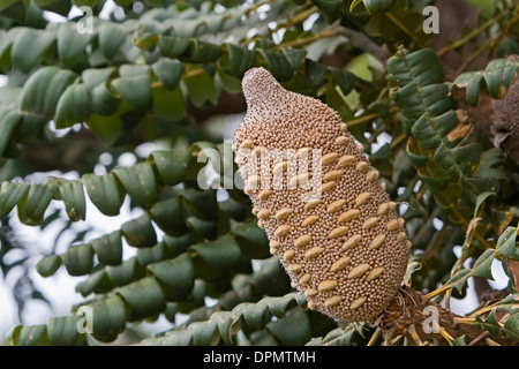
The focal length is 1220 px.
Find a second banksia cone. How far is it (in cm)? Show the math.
Location: (318, 202)
Opposite edges: (249, 70), (378, 313)
Apparent size = √((378 − 249)² + (313 − 70)²) = 275 px
True size ≈ 17.5 cm
Depth = focal length × true size ÷ apparent size = 1220 × 17.5 ÷ 275 = 77.6 cm
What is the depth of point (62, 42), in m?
1.051
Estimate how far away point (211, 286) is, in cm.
102.5
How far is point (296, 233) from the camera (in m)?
0.774
